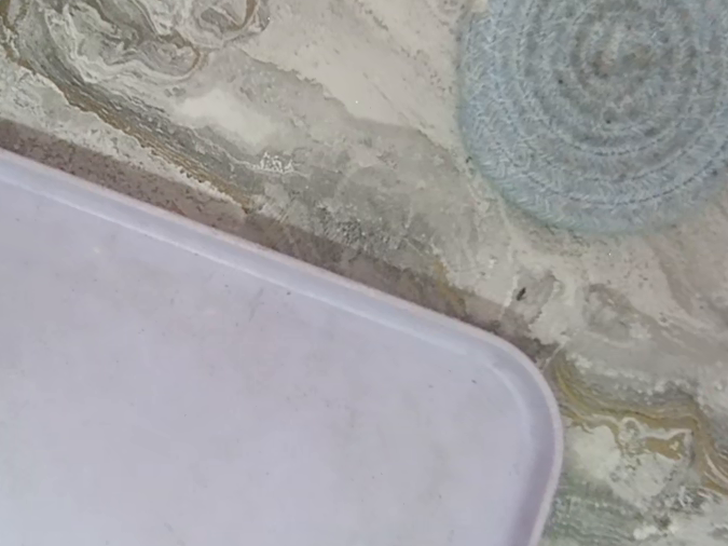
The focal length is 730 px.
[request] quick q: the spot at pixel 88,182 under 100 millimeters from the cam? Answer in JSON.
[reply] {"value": false}
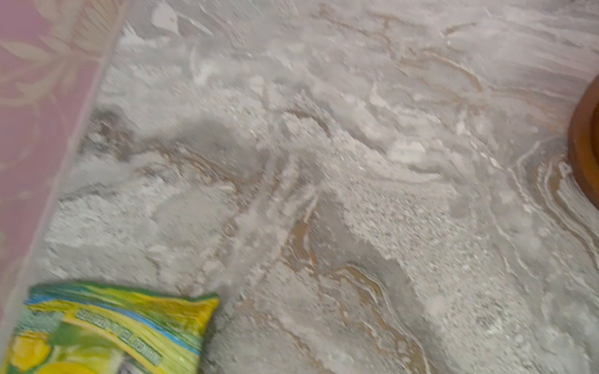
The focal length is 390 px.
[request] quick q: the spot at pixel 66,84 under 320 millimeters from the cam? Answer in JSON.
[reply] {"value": false}
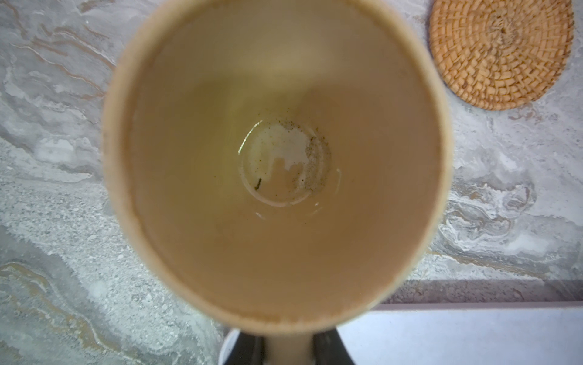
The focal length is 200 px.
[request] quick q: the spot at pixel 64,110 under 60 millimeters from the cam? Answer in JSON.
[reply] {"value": false}
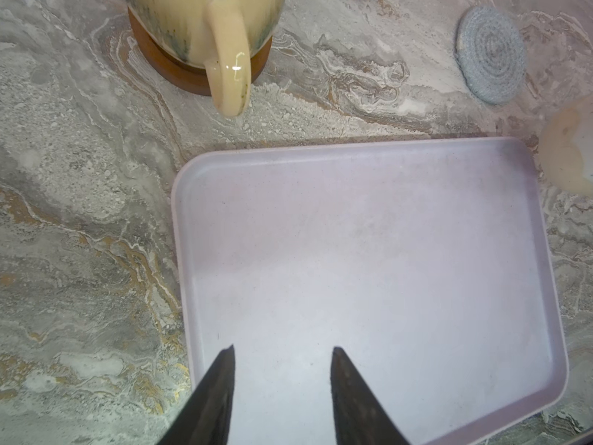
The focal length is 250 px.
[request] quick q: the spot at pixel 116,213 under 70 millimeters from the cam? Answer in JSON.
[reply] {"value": false}
